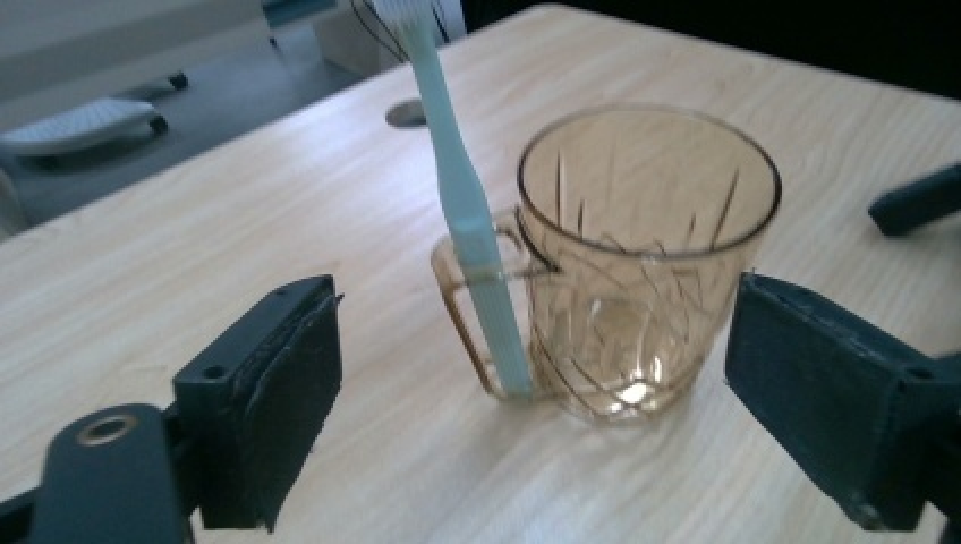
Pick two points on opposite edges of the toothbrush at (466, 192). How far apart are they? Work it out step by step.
Real span ≈ 1.2 cm
Edges: (440, 201), (481, 188)
Span in pixels = sqrt((481 - 440)^2 + (201 - 188)^2) = 43 px
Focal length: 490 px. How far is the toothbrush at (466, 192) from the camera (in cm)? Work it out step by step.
Distance = focal length * real span / span in pixels = 490 * 1.2 / 43 = 13.7 cm
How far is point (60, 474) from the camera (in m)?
0.05
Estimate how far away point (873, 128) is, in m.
0.33
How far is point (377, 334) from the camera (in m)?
0.24
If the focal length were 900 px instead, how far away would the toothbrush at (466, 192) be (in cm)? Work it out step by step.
Distance = focal length * real span / span in pixels = 900 * 1.2 / 43 = 25.1 cm
